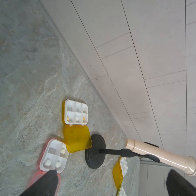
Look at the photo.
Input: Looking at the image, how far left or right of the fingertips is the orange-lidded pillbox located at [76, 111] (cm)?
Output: Left 10 cm.
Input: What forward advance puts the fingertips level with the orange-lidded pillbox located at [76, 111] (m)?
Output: About 0.23 m.
